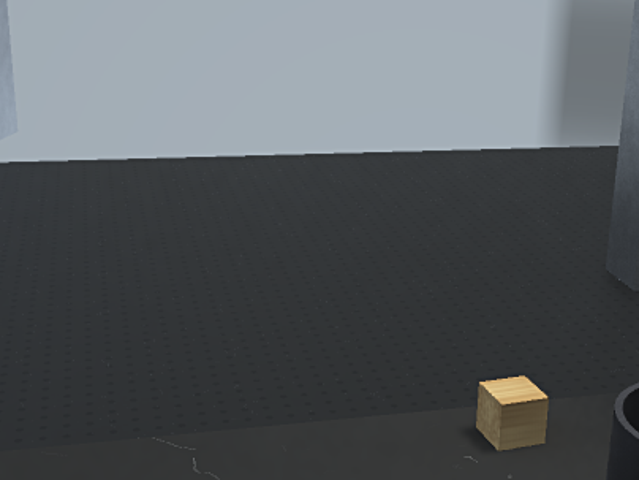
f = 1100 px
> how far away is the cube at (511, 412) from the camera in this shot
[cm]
Approximately 56.2cm.
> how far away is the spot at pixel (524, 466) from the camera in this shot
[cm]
Approximately 55.3cm.
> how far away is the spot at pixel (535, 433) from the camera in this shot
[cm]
Approximately 57.1cm.
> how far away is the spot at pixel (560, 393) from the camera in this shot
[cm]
Approximately 271.1cm.
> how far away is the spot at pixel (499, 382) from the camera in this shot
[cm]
Approximately 58.3cm.
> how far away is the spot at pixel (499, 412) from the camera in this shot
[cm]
Approximately 56.3cm.
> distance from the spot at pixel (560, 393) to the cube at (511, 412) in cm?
Approximately 222.7cm.
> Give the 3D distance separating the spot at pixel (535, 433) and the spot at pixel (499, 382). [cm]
Approximately 3.3cm.
